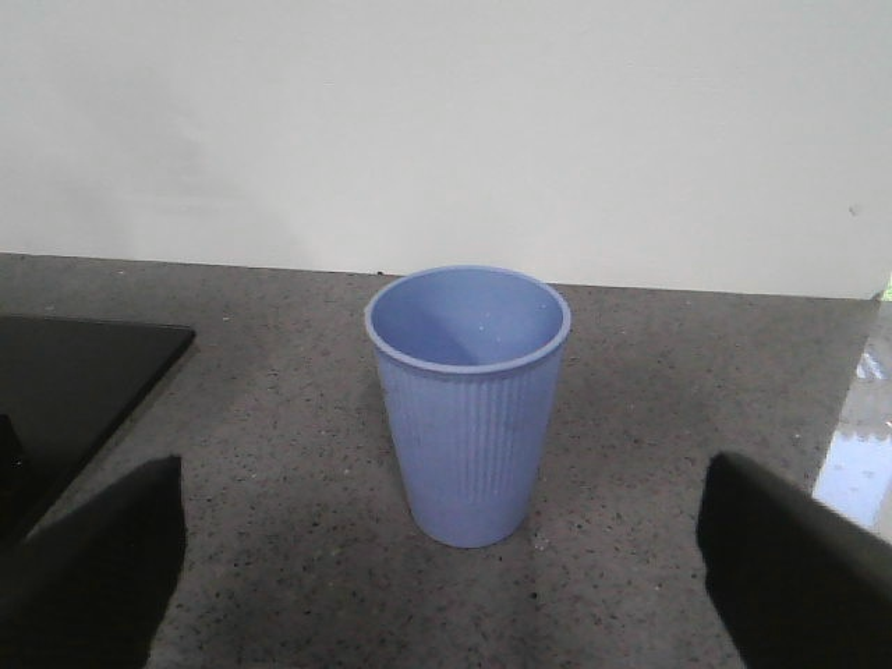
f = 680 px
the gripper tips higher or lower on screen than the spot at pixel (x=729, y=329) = lower
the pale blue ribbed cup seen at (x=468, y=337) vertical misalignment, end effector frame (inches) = down by 2
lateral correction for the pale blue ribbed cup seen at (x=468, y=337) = right
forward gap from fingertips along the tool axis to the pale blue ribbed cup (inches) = 8
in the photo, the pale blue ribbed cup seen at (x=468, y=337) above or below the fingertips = above
